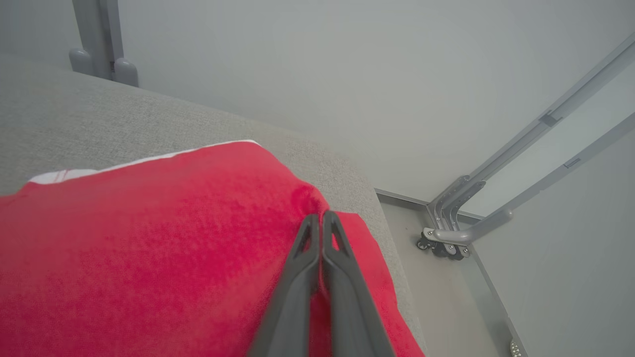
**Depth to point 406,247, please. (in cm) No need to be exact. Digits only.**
80

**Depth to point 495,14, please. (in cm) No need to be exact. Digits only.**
45

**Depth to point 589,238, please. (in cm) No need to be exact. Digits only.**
51

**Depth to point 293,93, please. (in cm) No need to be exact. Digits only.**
56

